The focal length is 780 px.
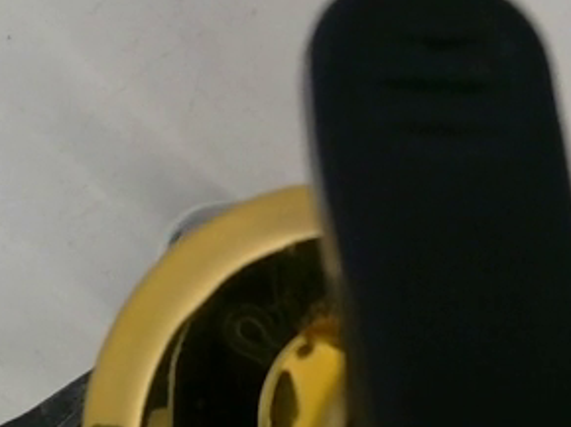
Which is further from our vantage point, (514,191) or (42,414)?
(42,414)

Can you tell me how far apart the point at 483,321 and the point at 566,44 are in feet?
1.037

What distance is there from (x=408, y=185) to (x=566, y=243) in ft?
0.041

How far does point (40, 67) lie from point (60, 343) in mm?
114

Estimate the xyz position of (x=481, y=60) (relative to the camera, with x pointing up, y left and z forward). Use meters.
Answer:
(0.012, -0.016, 0.062)

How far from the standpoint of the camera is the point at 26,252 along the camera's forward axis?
324 mm

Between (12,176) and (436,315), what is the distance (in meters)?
0.298

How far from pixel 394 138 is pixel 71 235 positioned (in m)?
0.283

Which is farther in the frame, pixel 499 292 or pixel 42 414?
pixel 42 414

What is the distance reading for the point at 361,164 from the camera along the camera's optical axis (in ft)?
0.196

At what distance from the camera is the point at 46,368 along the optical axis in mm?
323

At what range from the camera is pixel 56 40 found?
0.329 metres

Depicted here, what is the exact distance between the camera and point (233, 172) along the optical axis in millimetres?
330

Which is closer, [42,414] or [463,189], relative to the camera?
[463,189]

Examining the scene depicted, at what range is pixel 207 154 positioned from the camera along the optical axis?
1.083 feet

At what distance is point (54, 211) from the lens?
0.326m

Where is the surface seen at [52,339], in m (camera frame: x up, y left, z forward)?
(-0.053, 0.097, 0.323)

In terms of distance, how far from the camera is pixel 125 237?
327 mm

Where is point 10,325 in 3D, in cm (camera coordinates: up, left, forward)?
(-4.7, 11.4, 32.3)

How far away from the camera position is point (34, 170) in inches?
12.83
